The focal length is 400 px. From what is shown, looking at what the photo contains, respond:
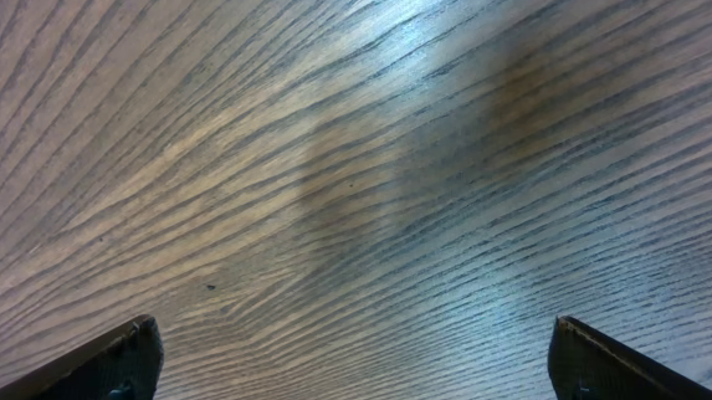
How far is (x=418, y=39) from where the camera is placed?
0.124 m

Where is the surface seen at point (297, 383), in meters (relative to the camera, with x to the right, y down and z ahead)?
(-0.028, 0.089, 0.196)

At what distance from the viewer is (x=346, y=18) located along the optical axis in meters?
0.128

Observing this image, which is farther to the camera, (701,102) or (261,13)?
(261,13)

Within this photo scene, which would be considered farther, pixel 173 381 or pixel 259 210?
pixel 173 381

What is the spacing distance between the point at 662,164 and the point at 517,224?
0.148 ft

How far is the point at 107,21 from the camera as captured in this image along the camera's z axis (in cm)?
15.0

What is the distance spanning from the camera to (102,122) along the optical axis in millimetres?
168

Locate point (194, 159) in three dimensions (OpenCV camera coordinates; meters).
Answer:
(-0.066, -0.017, 0.163)

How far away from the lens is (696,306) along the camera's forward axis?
133 millimetres

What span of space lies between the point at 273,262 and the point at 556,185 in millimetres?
113

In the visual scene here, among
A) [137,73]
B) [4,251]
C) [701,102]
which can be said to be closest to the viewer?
[701,102]

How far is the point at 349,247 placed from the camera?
0.524 feet

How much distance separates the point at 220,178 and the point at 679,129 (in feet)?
0.513

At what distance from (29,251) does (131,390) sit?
18.2cm

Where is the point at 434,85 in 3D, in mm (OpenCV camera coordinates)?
(25, -37, 128)

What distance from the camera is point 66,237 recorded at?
20.1cm

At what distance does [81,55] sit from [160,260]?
3.70 inches

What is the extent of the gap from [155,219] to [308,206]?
7.6 cm

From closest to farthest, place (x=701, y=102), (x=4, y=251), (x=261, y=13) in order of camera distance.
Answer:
(x=701, y=102) < (x=261, y=13) < (x=4, y=251)

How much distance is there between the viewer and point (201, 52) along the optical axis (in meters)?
0.145

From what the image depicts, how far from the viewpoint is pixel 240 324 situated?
0.628 ft

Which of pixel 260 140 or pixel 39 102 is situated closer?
pixel 260 140
